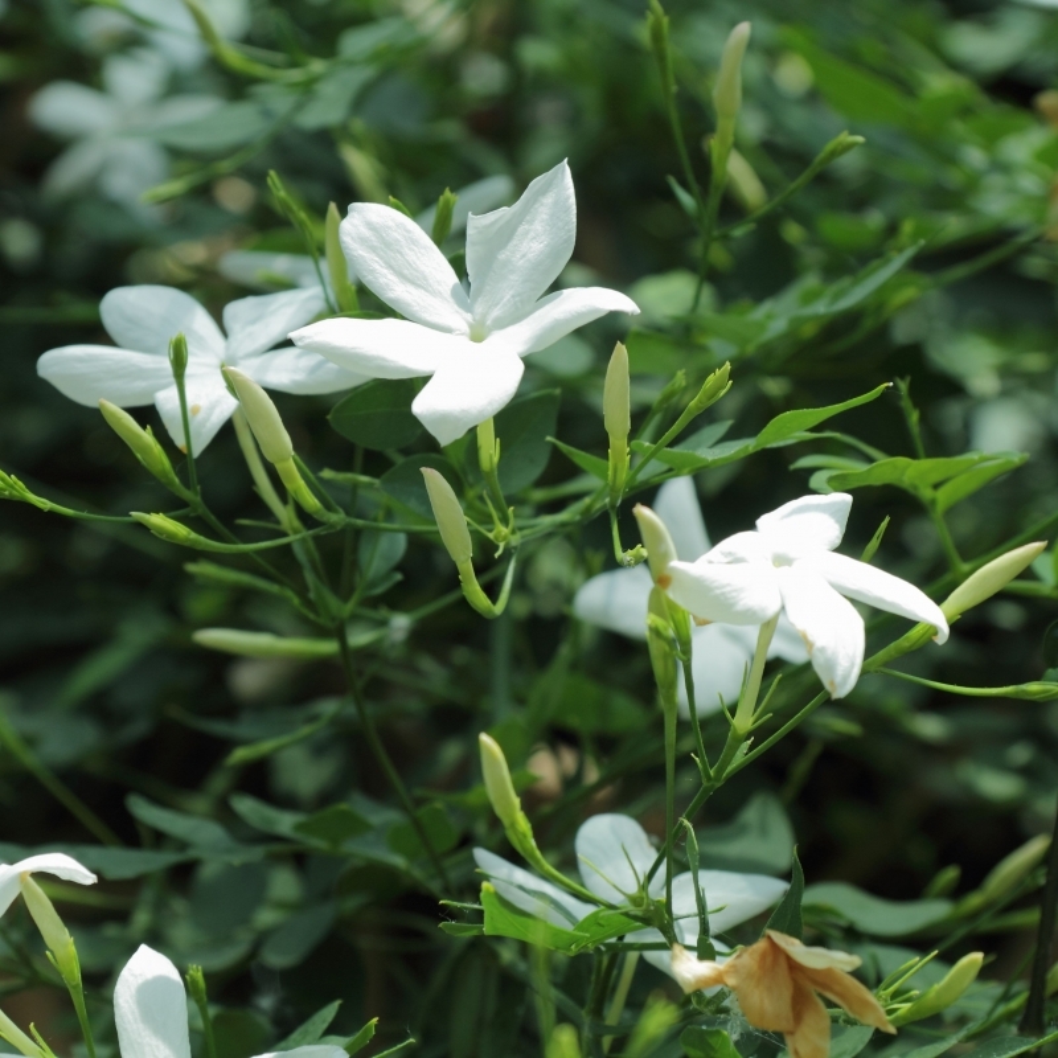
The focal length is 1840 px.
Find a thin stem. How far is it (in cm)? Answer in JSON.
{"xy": [385, 758], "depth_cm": 23.8}
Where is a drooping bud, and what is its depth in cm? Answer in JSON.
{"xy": [271, 437], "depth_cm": 20.7}
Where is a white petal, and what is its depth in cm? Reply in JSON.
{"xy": [380, 347], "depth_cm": 19.9}
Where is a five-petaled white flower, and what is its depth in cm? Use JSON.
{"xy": [460, 315], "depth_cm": 21.2}
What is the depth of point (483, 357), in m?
0.200
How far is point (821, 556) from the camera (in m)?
0.199
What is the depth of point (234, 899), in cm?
28.3
